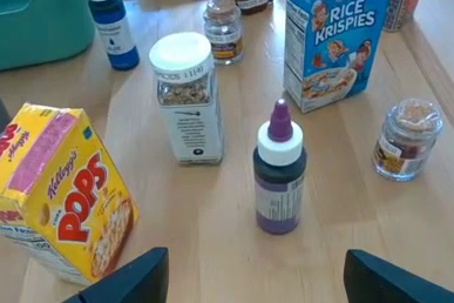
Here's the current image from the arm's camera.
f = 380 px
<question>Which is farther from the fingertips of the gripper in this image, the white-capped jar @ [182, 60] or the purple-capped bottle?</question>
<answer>white-capped jar</answer>
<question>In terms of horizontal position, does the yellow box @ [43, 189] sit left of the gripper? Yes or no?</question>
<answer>yes</answer>
